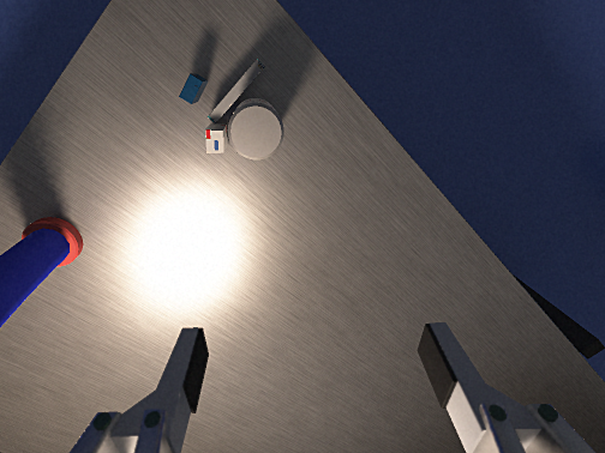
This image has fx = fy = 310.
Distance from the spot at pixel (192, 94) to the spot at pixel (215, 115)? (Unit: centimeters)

4.3

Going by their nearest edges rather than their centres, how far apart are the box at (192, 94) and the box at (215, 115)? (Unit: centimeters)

2.6

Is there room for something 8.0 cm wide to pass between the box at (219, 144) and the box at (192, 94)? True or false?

False

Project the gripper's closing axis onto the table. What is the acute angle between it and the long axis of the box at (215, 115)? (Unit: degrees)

44

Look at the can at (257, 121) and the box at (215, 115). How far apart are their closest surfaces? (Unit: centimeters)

0.8

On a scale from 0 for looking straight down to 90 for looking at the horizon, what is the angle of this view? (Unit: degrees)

27

